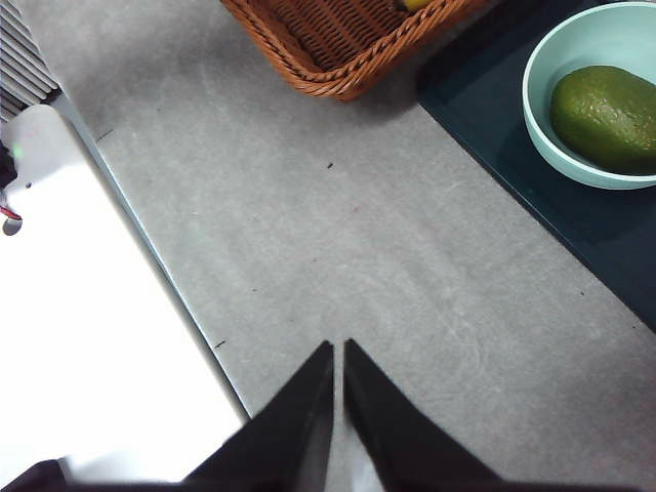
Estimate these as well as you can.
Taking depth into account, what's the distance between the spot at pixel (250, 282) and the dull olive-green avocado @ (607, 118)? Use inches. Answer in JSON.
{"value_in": 10.3}

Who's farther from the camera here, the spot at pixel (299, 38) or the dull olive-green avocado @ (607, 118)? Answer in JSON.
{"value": "spot at pixel (299, 38)"}

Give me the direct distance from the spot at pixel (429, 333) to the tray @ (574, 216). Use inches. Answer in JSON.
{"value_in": 5.0}

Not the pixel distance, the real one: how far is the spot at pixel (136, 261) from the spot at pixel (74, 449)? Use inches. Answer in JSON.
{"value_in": 5.7}

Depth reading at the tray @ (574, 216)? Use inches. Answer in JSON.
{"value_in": 12.4}

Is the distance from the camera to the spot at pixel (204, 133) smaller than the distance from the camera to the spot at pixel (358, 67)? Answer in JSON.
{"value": false}

